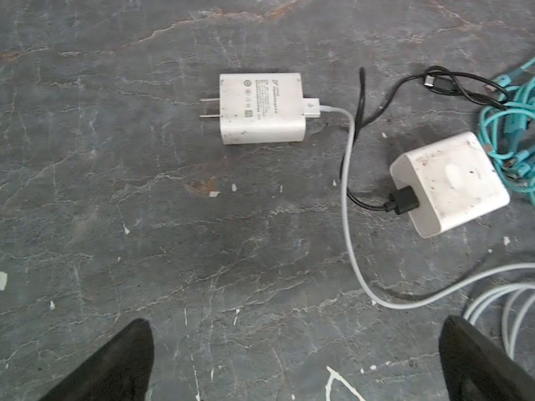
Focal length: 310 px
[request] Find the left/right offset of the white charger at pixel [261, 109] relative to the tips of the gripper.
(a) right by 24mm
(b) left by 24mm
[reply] b
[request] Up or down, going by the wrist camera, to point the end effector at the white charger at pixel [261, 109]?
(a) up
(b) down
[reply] a
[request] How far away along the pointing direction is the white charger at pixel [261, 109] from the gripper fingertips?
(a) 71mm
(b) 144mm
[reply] b
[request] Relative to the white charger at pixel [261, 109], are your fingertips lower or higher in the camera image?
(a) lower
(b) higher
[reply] a
